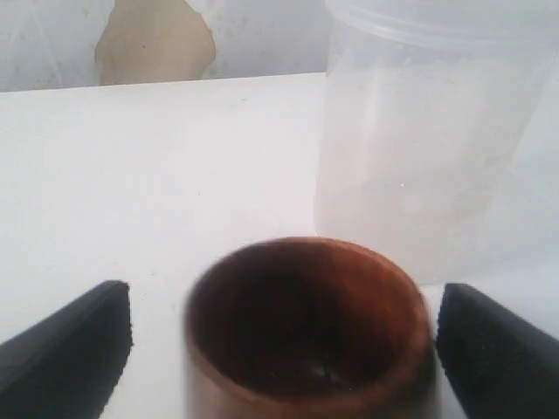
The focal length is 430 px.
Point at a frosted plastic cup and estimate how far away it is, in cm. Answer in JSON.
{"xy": [419, 148], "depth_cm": 19.4}
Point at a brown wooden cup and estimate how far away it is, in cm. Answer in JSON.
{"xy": [305, 327], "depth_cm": 16.3}
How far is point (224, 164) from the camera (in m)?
0.332
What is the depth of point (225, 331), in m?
0.144
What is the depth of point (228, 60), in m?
0.480
